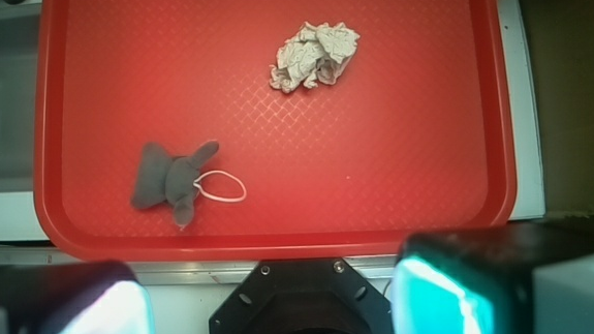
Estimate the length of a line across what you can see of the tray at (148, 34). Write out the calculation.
Real span ≈ 41.2 cm
Edge pixels: (36, 94), (505, 83)
Span in pixels = √((505 - 36)² + (94 - 83)²) = 469 px
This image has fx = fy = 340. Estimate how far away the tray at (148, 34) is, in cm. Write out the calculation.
Depth = focal length × real span / span in pixels = 340 × 41.2 / 469 = 29.9 cm
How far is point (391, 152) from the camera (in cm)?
29.9
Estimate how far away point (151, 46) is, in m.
0.303
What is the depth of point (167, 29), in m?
0.304
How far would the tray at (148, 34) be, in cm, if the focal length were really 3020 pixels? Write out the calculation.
Depth = focal length × real span / span in pixels = 3020 × 41.2 / 469 = 265.3 cm
